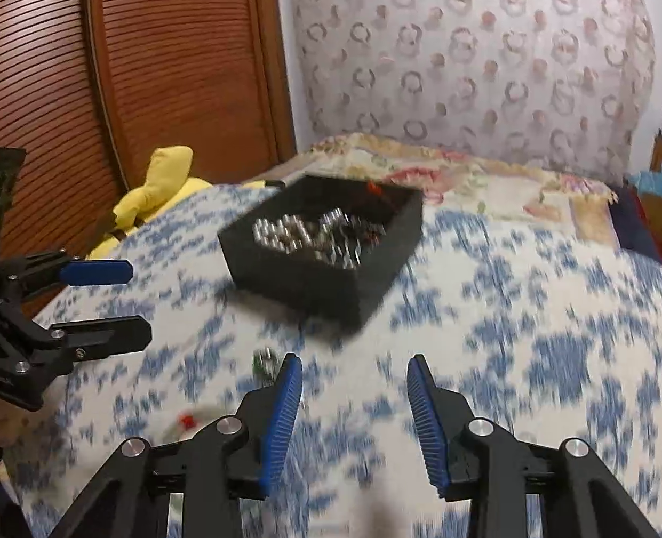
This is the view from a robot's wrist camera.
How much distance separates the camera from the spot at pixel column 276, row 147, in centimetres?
Approximately 140.4 centimetres.
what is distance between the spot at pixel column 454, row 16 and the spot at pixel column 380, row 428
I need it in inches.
Approximately 83.4 inches.
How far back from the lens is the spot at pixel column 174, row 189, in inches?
Approximately 27.3 inches.
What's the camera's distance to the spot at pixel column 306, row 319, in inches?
Approximately 9.7 inches.
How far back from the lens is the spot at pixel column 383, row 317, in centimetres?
Approximately 23.7 centimetres.
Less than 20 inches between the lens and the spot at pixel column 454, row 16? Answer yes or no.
No.
